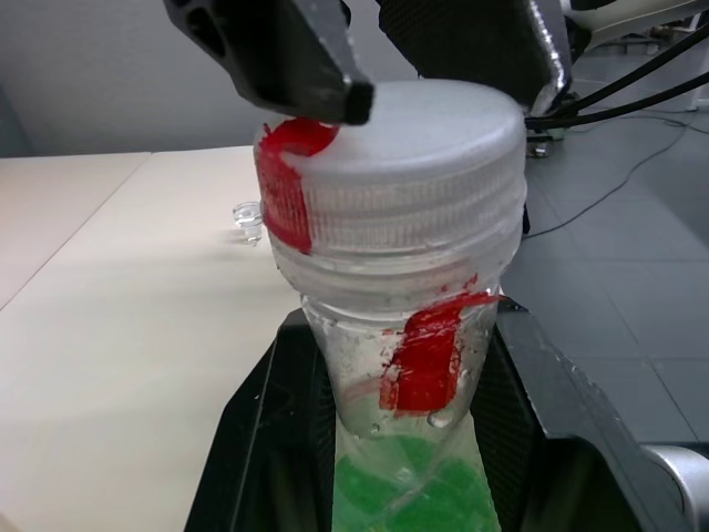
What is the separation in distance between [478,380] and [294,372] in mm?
30

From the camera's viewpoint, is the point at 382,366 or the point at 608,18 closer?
the point at 382,366

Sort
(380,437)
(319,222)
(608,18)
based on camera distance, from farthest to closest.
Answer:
(608,18)
(380,437)
(319,222)

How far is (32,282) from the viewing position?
370 millimetres

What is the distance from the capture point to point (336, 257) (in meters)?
0.056

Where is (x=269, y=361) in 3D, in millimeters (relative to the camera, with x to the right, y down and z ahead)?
(-13, 15, 67)

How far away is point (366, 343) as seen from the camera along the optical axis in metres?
0.062

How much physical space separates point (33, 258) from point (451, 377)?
0.460 metres

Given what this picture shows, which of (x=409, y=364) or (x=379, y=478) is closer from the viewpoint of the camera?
(x=409, y=364)

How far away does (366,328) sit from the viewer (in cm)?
6.1

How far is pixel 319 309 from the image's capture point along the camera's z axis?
0.063m

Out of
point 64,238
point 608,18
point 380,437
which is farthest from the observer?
point 64,238

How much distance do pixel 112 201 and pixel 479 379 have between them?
0.521 meters

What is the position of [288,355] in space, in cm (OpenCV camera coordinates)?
(-1.0, 1.4, 6.8)

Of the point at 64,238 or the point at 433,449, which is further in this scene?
the point at 64,238

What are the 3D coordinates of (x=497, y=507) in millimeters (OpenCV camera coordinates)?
(22, 38, 68)

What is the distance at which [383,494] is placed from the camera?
92mm

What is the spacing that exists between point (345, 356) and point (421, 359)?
0.45 inches

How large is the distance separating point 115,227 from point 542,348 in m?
0.466

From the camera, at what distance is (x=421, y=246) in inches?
2.13

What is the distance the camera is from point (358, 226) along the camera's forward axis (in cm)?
5.4

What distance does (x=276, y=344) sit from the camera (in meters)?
0.070
